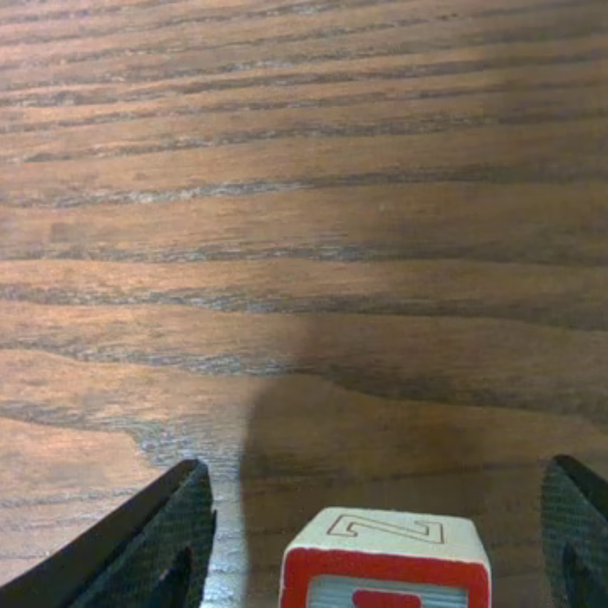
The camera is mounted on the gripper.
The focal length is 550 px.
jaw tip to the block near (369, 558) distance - 0.7 in.
